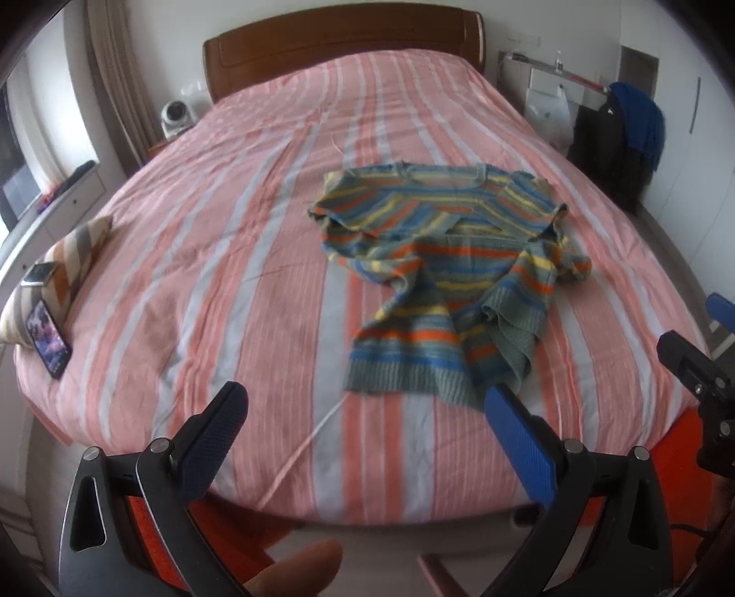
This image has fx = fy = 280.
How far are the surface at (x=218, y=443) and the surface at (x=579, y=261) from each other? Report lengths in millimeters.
approximately 377 mm
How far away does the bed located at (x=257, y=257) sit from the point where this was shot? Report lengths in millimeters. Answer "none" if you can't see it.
approximately 348 mm
